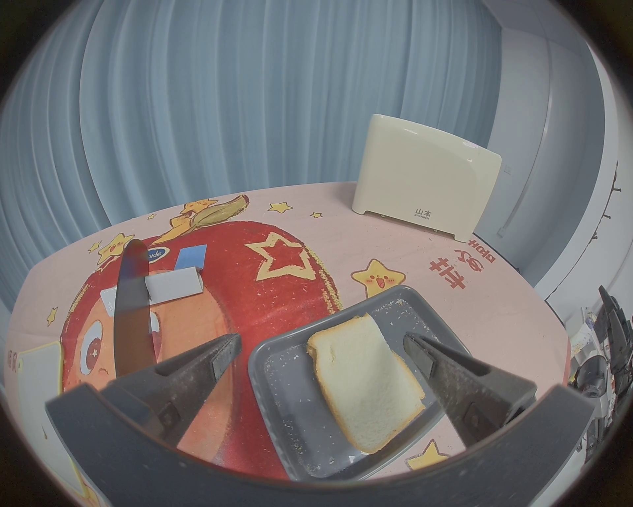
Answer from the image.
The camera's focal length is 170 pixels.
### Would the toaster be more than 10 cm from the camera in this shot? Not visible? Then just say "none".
yes

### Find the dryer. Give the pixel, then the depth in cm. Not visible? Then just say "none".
none

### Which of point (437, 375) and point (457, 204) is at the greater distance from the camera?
I think point (457, 204).

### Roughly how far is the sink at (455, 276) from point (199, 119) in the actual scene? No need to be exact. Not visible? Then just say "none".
none

